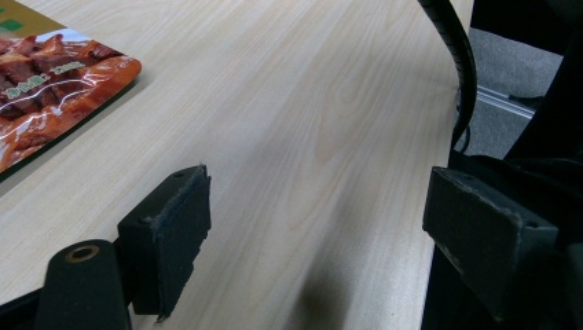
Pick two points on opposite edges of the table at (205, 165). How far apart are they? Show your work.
Physical span ~ 21.9 cm
Edge pixels: (43, 165), (444, 165)
Apparent span = 444 - 43 = 401 px
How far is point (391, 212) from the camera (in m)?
0.157
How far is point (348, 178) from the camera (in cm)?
16.5
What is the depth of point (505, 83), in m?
1.214
